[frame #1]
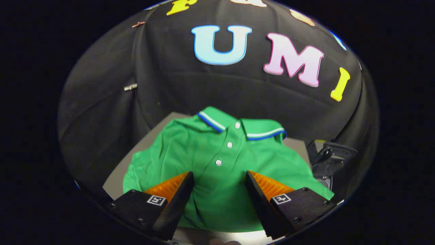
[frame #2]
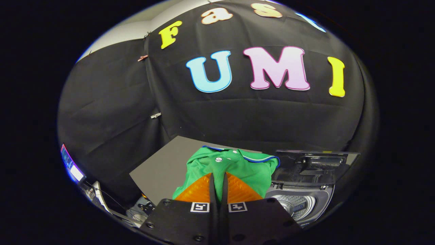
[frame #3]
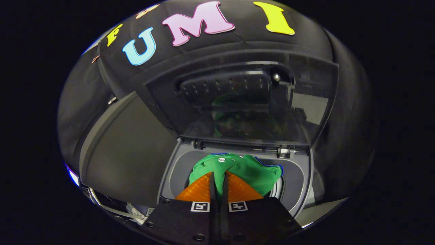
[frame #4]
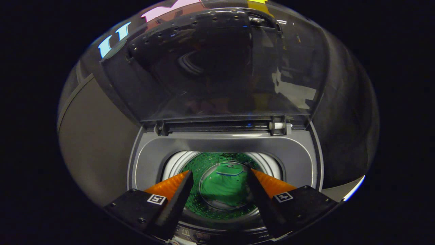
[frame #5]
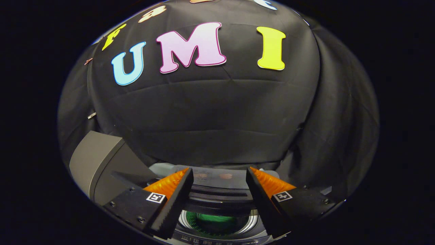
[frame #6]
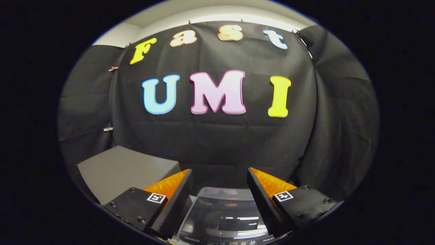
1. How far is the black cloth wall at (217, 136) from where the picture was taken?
From the viewpoint of this photo, the black cloth wall at (217, 136) is 71.5 centimeters away.
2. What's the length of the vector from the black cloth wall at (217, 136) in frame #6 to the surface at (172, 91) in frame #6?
The black cloth wall at (217, 136) in frame #6 and the surface at (172, 91) in frame #6 sit about 45.4 centimeters from each other.
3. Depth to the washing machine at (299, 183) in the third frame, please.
The washing machine at (299, 183) in the third frame appears at a camera distance of 17.3 centimeters.
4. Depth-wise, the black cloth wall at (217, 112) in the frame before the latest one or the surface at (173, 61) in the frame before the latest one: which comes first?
Depth-wise, of the black cloth wall at (217, 112) in the frame before the latest one and the surface at (173, 61) in the frame before the latest one, the nearer is the surface at (173, 61) in the frame before the latest one.
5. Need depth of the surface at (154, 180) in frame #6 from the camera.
In camera coordinates, the surface at (154, 180) in frame #6 has a depth of 22.8 centimeters.
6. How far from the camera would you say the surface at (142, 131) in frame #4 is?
The camera sees the surface at (142, 131) in frame #4 at a depth of 22.4 centimeters.
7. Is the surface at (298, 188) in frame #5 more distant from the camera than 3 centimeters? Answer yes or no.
Yes.
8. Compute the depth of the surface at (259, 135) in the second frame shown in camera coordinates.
Seen from the camera, the surface at (259, 135) in the second frame shown lies at a depth of 86.0 centimeters.
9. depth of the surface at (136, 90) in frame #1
The photo places the surface at (136, 90) in frame #1 at a depth of 71.0 centimeters.
